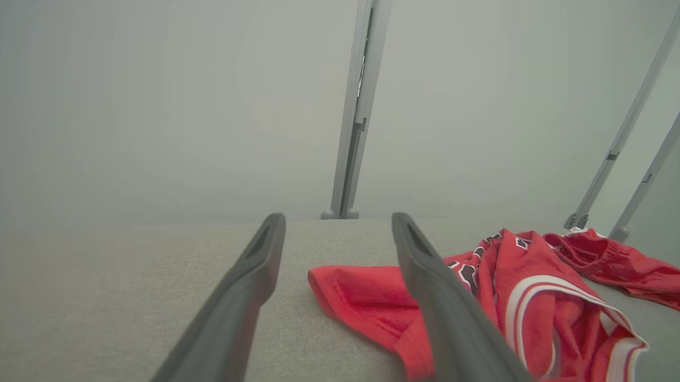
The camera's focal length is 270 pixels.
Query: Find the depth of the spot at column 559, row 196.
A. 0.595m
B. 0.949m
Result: B. 0.949m
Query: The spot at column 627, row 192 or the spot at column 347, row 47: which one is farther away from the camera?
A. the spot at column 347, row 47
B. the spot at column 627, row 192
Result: B. the spot at column 627, row 192
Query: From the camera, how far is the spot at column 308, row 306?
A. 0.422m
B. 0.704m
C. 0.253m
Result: C. 0.253m
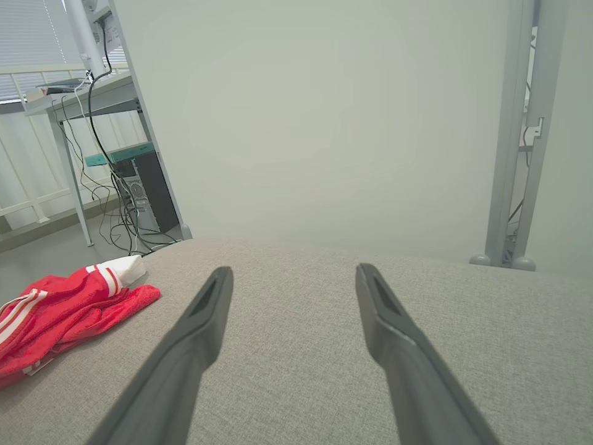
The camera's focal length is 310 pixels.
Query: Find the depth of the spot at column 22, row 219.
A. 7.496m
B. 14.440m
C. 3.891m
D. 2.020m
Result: D. 2.020m
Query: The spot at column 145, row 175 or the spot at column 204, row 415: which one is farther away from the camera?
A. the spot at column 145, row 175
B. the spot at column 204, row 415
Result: A. the spot at column 145, row 175
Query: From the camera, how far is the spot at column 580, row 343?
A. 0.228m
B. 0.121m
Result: A. 0.228m
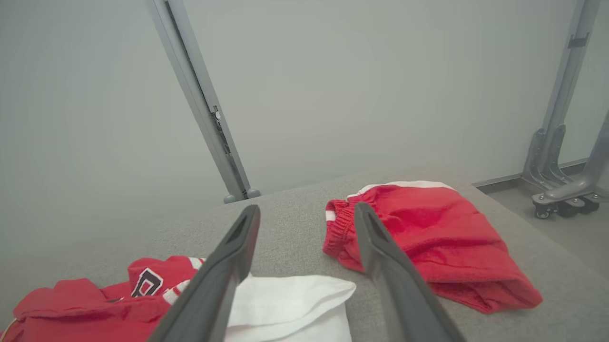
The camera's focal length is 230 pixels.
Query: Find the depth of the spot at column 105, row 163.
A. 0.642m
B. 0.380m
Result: A. 0.642m
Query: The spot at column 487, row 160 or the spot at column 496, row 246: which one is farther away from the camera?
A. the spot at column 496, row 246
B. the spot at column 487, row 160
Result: B. the spot at column 487, row 160
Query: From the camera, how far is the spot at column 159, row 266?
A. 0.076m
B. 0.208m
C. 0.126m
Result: B. 0.208m
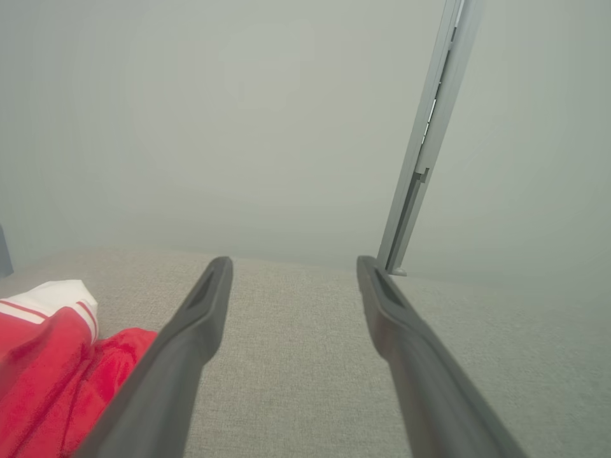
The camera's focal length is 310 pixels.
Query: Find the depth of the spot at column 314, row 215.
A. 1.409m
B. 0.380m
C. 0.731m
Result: C. 0.731m
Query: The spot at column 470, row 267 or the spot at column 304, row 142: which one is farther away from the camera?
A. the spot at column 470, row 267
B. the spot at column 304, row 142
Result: A. the spot at column 470, row 267
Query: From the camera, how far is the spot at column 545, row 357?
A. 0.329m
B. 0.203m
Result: A. 0.329m
